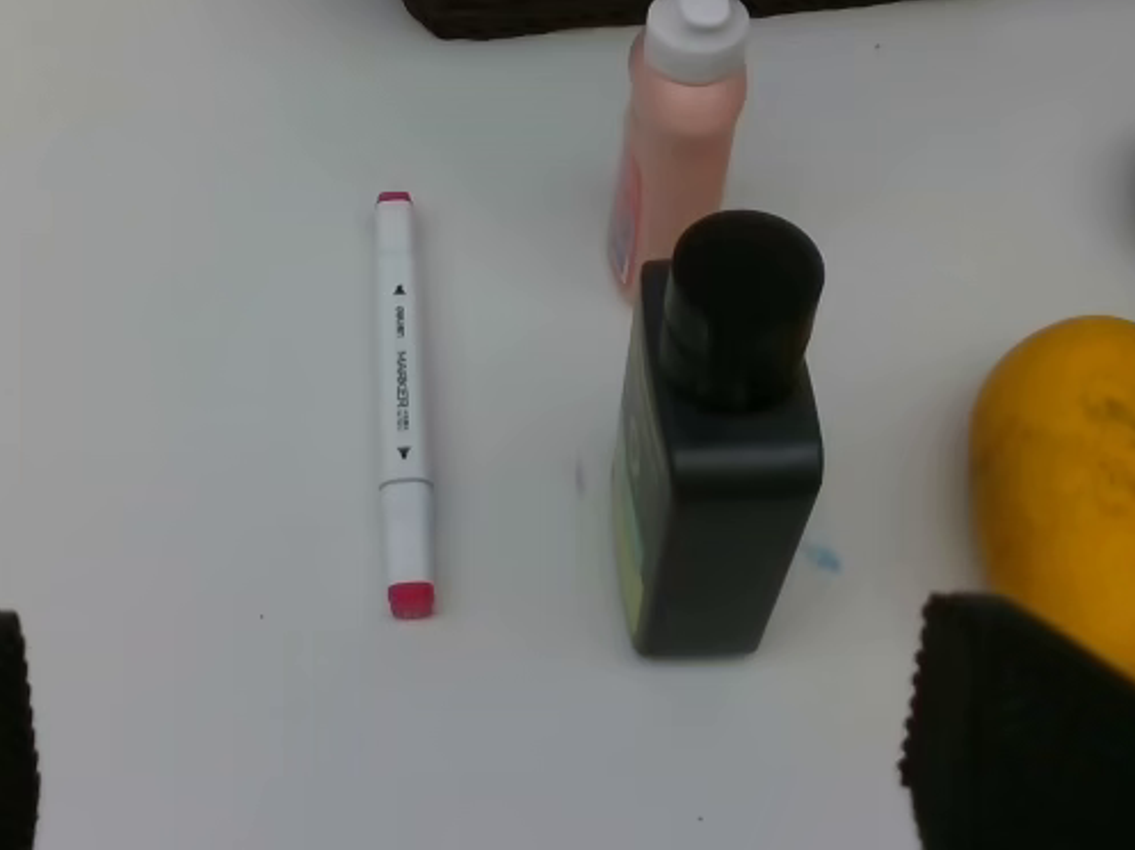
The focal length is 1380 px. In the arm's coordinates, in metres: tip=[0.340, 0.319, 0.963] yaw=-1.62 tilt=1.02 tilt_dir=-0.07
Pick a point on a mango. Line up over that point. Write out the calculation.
Mango: at (1065, 464)
Where the gripper would land: below the image
Gap right in the image ≈ 0.164 m
Gap up in the image ≈ 0.123 m
Image right, in the arm's axes = (cos(yaw), sin(yaw)) = (cos(-1.62), sin(-1.62)) = (-0.049, -0.999)
Image up, in the arm's axes = (-sin(yaw), cos(yaw)) = (0.999, -0.049)
Move = gap right × image right + gap up × image up = 0.164 × (-0.049, -0.999) + 0.123 × (0.999, -0.049) = (0.115, -0.170) m
Target = tip + move = (0.340, 0.319) + (0.115, -0.170) = (0.455, 0.149) m
Length of the move = √(0.115² + (-0.170)²) = 0.205 m
Already lined up (within 0.02 m)? 0.205 ≥ 0.02, so no
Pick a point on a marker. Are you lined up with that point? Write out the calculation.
Marker: at (400, 405)
Where the gripper would land: below the image
Gap right in the image ≈ -0.004 m
Gap up in the image ≈ 0.169 m
Image right, in the arm's axes = (cos(yaw), sin(yaw)) = (cos(-1.62), sin(-1.62)) = (-0.049, -0.999)
Image up, in the arm's axes = (-sin(yaw), cos(yaw)) = (0.999, -0.049)
Move = gap right × image right + gap up × image up = -0.004 × (-0.049, -0.999) + 0.169 × (0.999, -0.049) = (0.169, -0.004) m
Target = tip + move = (0.340, 0.319) + (0.169, -0.004) = (0.509, 0.315) m
Length of the move = √(0.169² + (-0.004)²) = 0.169 m
Lined up (within 0.02 m)? 0.169 ≥ 0.02, so no
